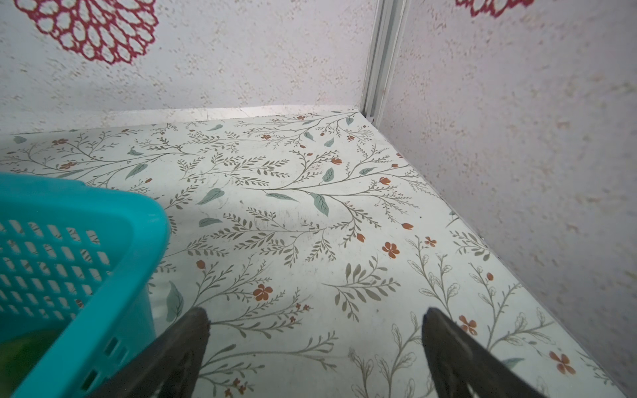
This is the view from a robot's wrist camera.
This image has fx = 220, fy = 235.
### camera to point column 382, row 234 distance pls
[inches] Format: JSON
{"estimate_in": 9.2}

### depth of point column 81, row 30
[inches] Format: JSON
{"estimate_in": 13.1}

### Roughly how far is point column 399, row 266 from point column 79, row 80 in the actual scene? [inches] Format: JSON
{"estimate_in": 21.6}

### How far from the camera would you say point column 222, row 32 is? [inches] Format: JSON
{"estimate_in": 14.9}

